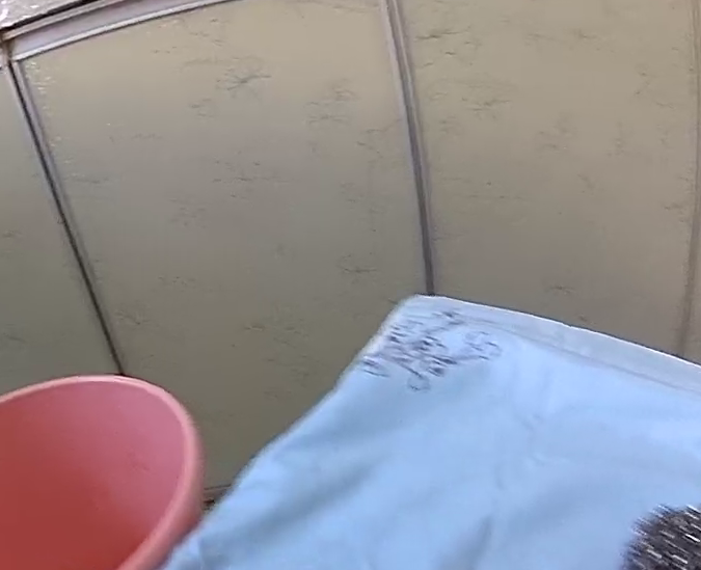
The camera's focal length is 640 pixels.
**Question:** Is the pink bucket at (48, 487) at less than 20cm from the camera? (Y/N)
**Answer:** N

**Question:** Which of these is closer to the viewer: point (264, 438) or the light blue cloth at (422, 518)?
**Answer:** the light blue cloth at (422, 518)

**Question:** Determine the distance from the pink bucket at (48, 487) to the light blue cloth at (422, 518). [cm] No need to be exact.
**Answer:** 28cm

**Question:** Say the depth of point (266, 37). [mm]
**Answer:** 626mm

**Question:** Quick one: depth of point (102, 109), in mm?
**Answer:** 627mm

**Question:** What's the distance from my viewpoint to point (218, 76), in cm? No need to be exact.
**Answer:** 63cm

